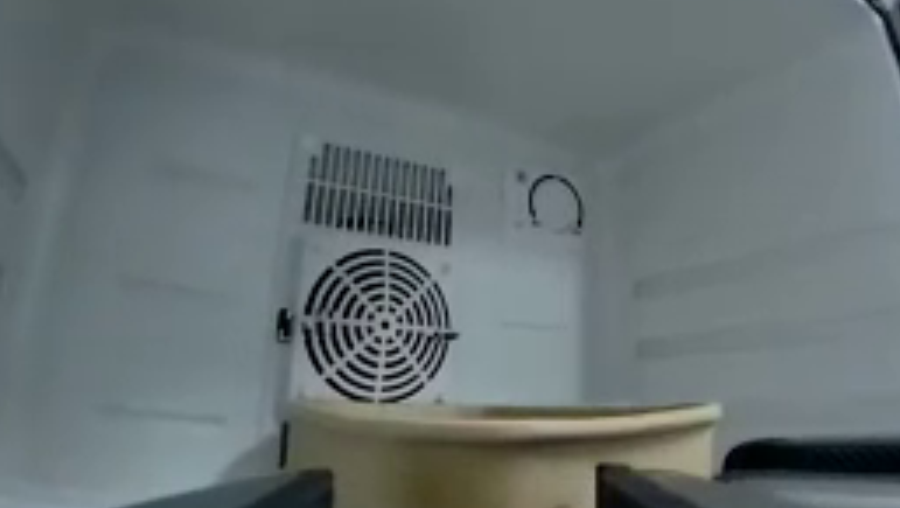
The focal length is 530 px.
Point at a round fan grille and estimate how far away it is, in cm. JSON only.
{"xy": [376, 320], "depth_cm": 27.5}
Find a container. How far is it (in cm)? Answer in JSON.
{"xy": [464, 506], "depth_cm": 9.5}
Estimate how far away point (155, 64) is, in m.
0.248
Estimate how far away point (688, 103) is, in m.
0.308
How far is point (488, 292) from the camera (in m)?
0.316
